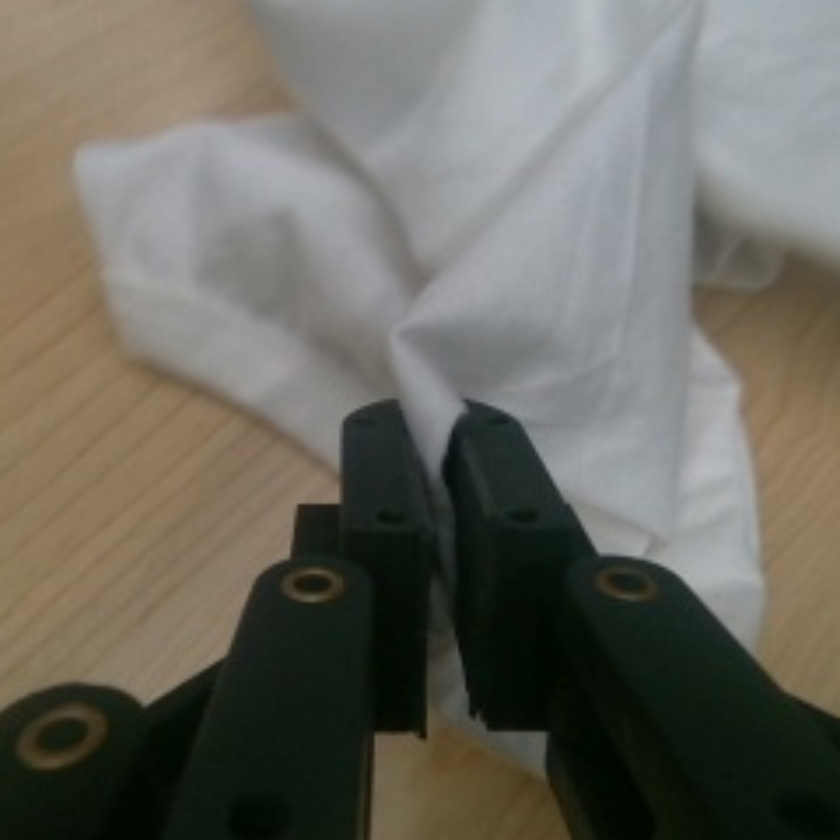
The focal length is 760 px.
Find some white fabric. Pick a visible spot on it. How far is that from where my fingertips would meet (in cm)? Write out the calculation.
Where the fingertips would meet: at (412, 470), depth: about 11.4 cm
White fabric: at (414, 243), depth: about 16.5 cm
Forward = object depth - fingertip depth = 16.5 - 11.4 = 5.1 cm
Right of the fingertips: about 0.5 cm
Down from the fingertips: about -4.6 cm
Distance = sqrt(forward^2 + right^2 + down^2) = sqrt(5.1^2 + 0.5^2 + (-4.6)^2) = 6.9 cm
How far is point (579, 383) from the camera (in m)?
0.13
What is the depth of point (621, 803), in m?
0.06
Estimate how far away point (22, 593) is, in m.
0.14
